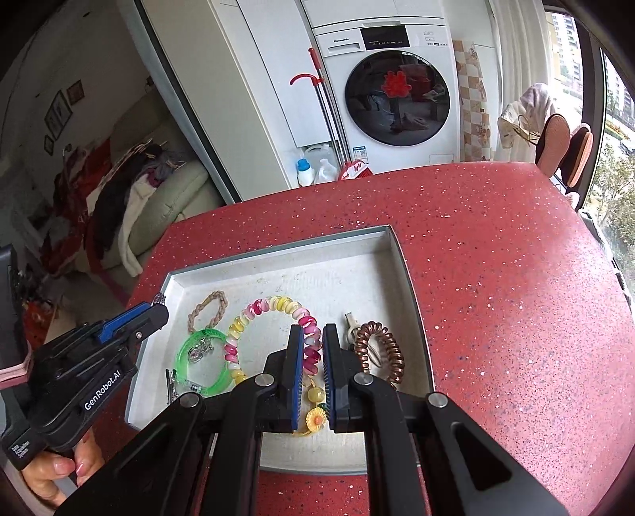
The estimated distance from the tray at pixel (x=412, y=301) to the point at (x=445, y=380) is 0.071m.
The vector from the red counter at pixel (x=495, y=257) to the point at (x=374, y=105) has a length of 1.010m.
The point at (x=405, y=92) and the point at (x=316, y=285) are 1.059m apart.
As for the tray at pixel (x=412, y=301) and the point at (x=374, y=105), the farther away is the point at (x=374, y=105).
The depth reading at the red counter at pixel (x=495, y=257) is 0.206m.
